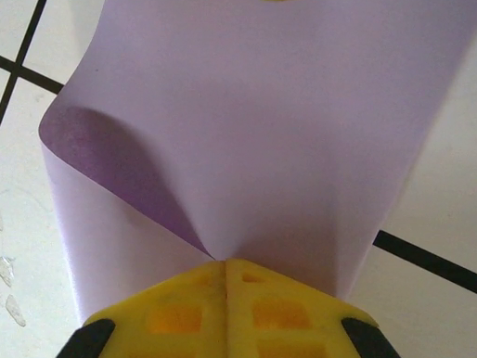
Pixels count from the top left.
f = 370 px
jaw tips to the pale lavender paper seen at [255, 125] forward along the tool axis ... 0.8 in
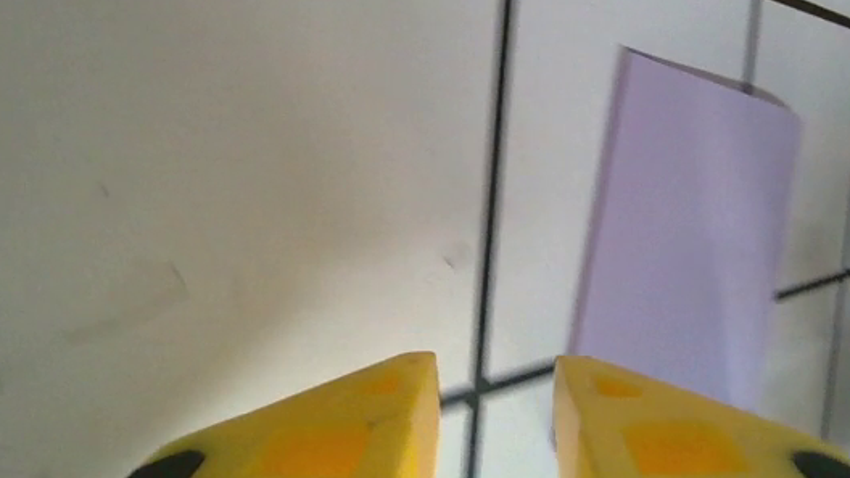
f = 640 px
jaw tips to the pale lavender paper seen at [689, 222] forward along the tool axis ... 3.3 in
